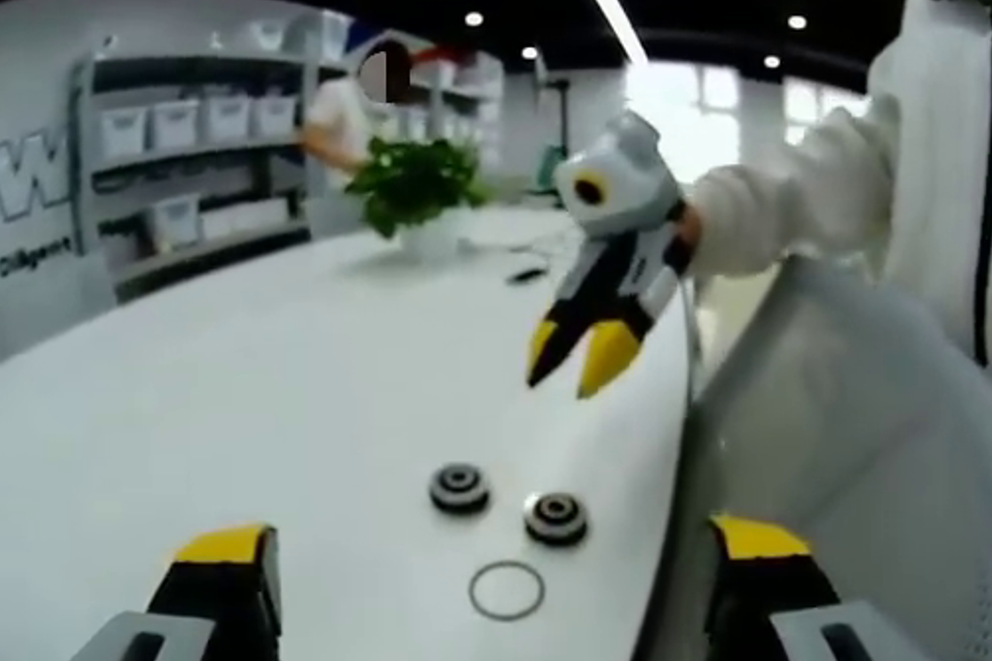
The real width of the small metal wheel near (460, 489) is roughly 40 mm.
